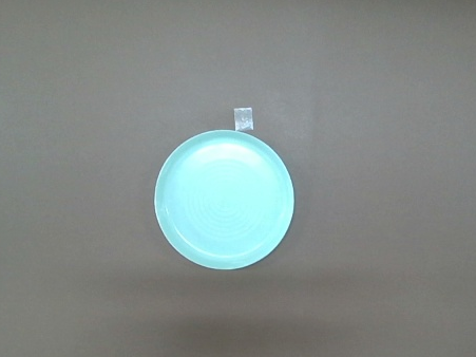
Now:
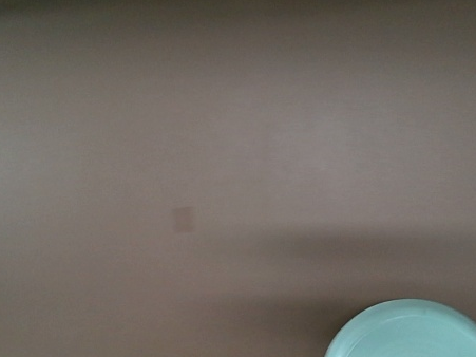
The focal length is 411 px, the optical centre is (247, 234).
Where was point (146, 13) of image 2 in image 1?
out of view
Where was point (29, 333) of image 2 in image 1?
[79, 226]
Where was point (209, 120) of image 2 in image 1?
[274, 26]
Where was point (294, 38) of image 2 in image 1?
out of view
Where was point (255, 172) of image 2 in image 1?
[312, 73]
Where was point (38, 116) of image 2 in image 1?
[103, 11]
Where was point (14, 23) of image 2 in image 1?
out of view
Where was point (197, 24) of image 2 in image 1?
out of view
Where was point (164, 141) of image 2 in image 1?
[231, 42]
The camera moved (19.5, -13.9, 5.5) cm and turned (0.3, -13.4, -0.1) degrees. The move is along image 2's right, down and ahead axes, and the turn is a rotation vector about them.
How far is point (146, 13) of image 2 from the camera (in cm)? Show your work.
In image 1: out of view, so can't triangulate
Estimated depth ≈ 44.5 cm
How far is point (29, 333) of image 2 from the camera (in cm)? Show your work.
In image 1: (79, 226)
Lens distortion: small
With the camera's turn undone = (79, 226) rotated by (-0.3, 13.4, 0.1) degrees = (183, 228)
Disparity in x = 183 - 29 = 154 px
Pixels from centre = 183 - 247 = -64 px
Depth = (focal length · move right - pixels from centre · move ahead) / disparity = (411 · 19.5 - (-64) · 5.5) / 154 = (8014.5 - (-352)) / 154 = 8366.5 / 154 = 54.3 cm
